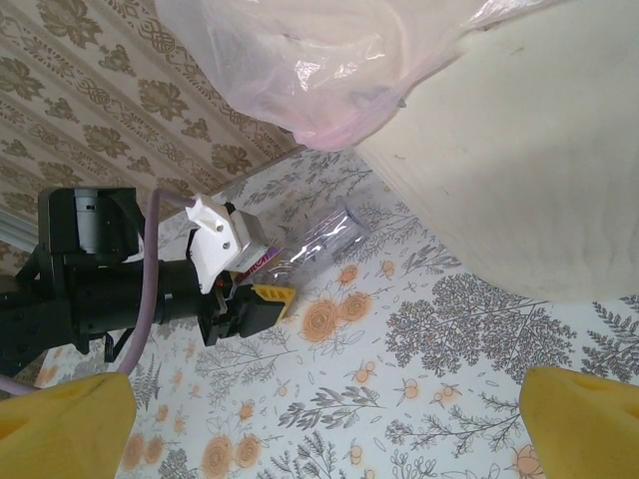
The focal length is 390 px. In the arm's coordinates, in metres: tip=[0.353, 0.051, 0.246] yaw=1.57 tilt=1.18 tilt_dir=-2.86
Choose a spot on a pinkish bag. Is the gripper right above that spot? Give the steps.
Pinkish bag: pixel (329, 70)
Spot straight below the gripper: (529, 476)
Error right in the picture ≈ 0.019 m (measured in the arm's xy plane; from this camera angle, the point appears left of the landing spot)
Error up in the picture ≈ 0.089 m
Picture right, in the arm's axes = (cos(yaw), sin(yaw)) = (cos(1.57), sin(1.57)) = (0.001, 1.000)
Picture up, in the arm's axes = (-sin(yaw), cos(yaw)) = (-1.000, 0.001)
Move = error right × picture right + error up × picture up = 0.019 × (0.001, 1.000) + 0.089 × (-1.000, 0.001) = (-0.089, 0.019) m
Goal = tip + move = (0.353, 0.051) + (-0.089, 0.019) = (0.264, 0.070) m
Length of the move = √((-0.089)² + 0.019²) = 0.091 m
Lined up (within 0.02 m)? 0.091 ≥ 0.02, so no
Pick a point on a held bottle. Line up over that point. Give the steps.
Held bottle: pixel (321, 243)
Spot straight below the gripper: (529, 476)
Error right in the picture ≈ -0.147 m
Error up in the picture ≈ 0.241 m
Picture right, in the arm's axes = (cos(yaw), sin(yaw)) = (cos(1.57), sin(1.57)) = (0.001, 1.000)
Picture up, in the arm's axes = (-sin(yaw), cos(yaw)) = (-1.000, 0.001)
Move = error right × picture right + error up × picture up = -0.147 × (0.001, 1.000) + 0.241 × (-1.000, 0.001) = (-0.241, -0.147) m
Goal = tip + move = (0.353, 0.051) + (-0.241, -0.147) = (0.112, -0.096) m
Length of the move = √((-0.241)² + (-0.147)²) = 0.282 m
Lined up before moving (within 0.02 m)? 0.282 ≥ 0.02, so no
